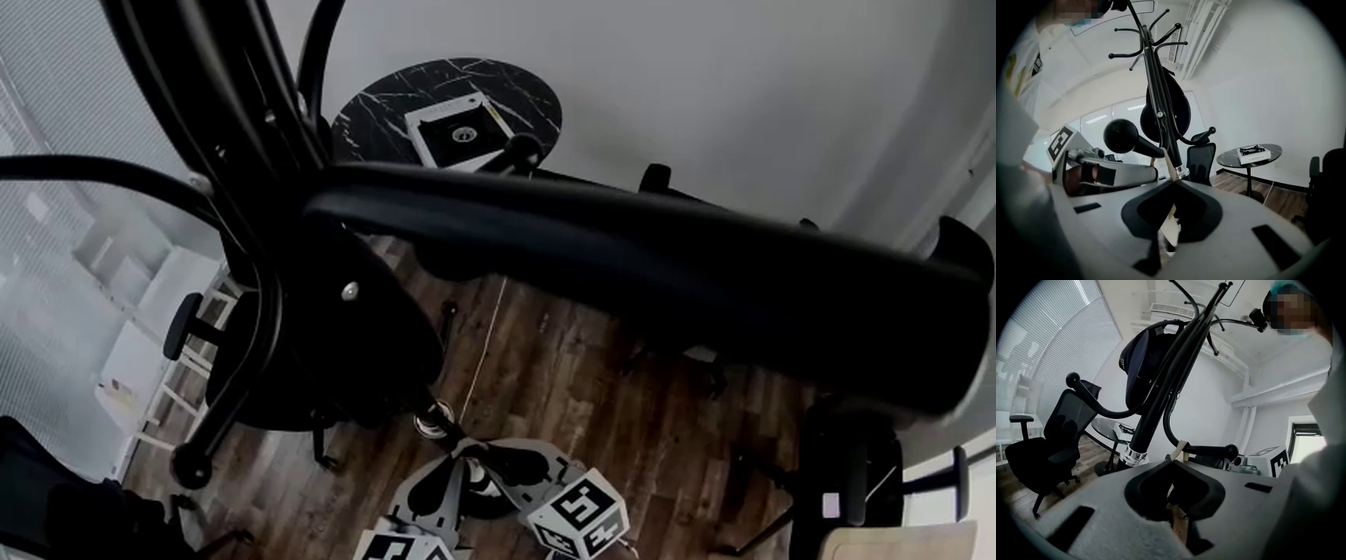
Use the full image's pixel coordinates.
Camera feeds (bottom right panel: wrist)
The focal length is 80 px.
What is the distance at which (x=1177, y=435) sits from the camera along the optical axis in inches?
59.23

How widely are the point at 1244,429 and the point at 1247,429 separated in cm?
7.5

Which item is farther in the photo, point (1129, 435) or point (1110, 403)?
point (1110, 403)

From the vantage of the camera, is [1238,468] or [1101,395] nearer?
[1238,468]

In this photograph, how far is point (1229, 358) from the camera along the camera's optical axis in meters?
1.243

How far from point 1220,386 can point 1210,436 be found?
111.2 cm

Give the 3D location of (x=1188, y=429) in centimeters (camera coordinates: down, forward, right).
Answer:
(17.9, 151.7, 31.6)

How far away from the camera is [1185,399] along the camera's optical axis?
1540 mm

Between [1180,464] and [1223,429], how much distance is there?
1840 mm

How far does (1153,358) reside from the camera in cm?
17.7

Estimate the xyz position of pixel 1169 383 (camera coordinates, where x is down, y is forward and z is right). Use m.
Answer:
(-0.060, 0.128, -0.002)

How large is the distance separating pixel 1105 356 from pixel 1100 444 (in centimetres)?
187.0

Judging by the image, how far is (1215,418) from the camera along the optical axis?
1558 mm

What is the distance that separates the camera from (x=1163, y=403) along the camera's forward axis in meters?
0.128

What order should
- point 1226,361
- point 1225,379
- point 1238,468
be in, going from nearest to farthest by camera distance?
point 1238,468
point 1226,361
point 1225,379

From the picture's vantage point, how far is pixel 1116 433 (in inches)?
29.70

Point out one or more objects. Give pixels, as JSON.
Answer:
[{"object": "thin pale strip", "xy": [1179, 446]}]

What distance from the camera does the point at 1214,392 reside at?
157.2 cm
